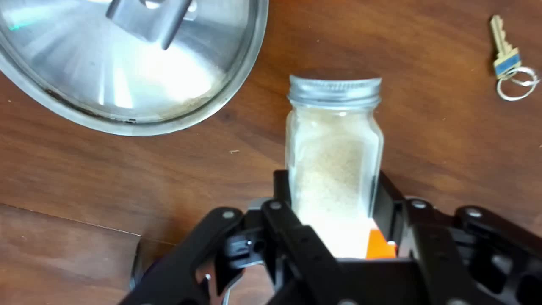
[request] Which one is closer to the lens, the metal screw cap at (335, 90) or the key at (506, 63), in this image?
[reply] Closer: the metal screw cap
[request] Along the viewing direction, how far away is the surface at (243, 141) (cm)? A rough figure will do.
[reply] It's 26 centimetres away.
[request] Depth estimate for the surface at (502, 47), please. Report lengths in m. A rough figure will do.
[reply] Depth: 0.23 metres.
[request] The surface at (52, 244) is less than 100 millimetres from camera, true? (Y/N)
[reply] N
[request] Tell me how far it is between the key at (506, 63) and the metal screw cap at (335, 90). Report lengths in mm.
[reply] approx 188 millimetres
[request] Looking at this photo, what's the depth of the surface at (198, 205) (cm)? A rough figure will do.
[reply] Approximately 28 centimetres.
